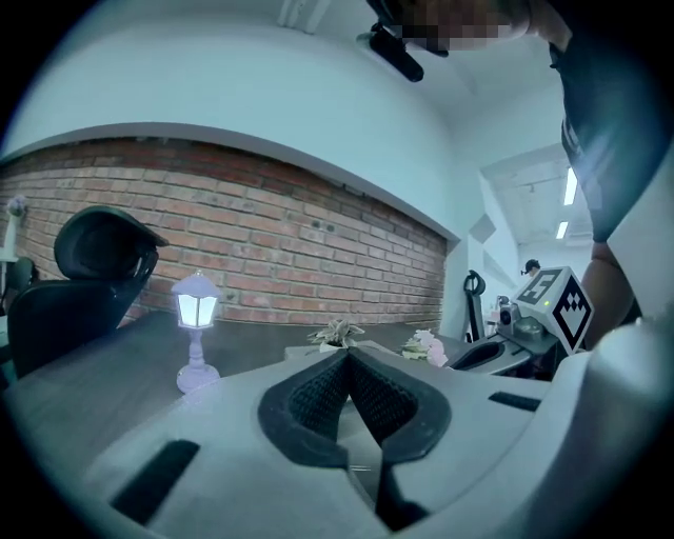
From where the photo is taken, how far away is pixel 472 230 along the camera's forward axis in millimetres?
1015

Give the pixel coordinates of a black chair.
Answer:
(91, 263)

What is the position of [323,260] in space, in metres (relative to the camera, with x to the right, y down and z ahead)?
(-0.072, -0.037, 0.680)

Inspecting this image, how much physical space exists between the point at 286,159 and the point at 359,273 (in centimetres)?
59.3

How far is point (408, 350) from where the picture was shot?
39.1 cm

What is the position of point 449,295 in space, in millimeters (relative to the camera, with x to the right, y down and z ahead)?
(852, 207, 1106)

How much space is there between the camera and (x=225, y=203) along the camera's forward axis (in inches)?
19.61

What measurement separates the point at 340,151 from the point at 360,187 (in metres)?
0.189

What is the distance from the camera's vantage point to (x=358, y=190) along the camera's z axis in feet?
2.354

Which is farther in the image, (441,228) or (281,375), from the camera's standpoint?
(441,228)

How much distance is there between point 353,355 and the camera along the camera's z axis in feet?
0.325

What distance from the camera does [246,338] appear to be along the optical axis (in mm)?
401

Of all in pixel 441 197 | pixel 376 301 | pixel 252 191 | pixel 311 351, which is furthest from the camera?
pixel 441 197

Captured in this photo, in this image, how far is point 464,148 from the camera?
1.044 metres

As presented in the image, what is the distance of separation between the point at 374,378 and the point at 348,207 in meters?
0.756

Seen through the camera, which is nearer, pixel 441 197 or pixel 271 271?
pixel 271 271

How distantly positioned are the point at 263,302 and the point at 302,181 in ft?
1.742

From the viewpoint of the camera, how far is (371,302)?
0.794 metres
